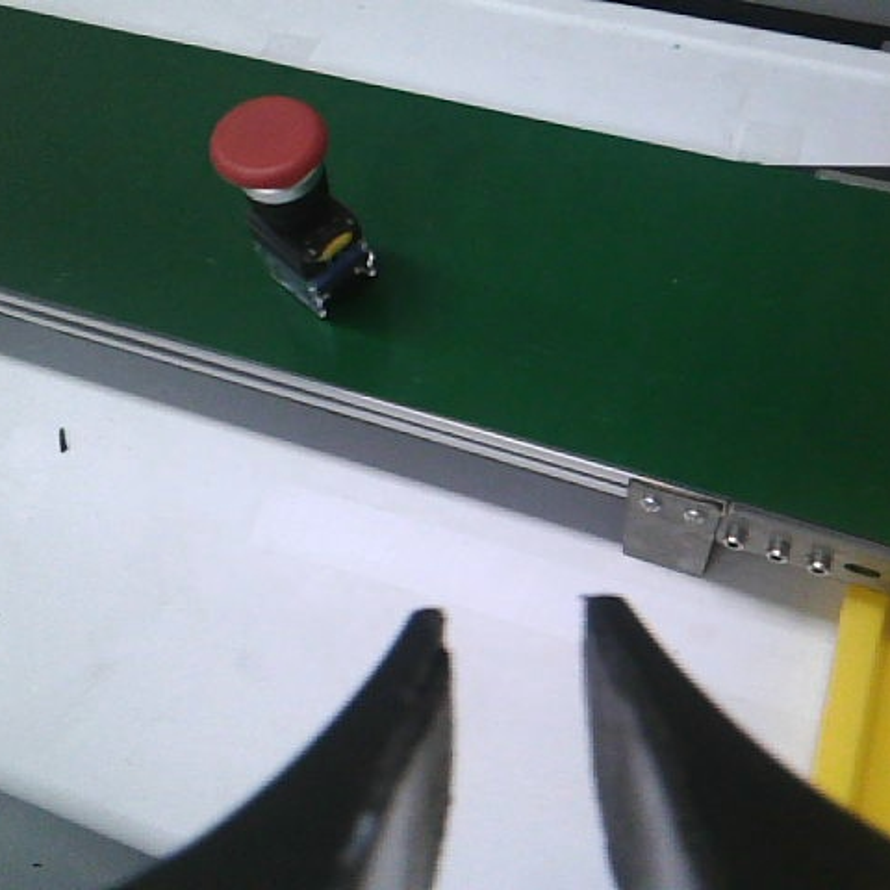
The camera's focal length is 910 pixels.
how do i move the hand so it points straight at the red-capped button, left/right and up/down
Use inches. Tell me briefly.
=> Go 3.2 inches to the left and 2.0 inches up.
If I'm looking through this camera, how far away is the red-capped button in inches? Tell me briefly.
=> Approximately 11.5 inches.
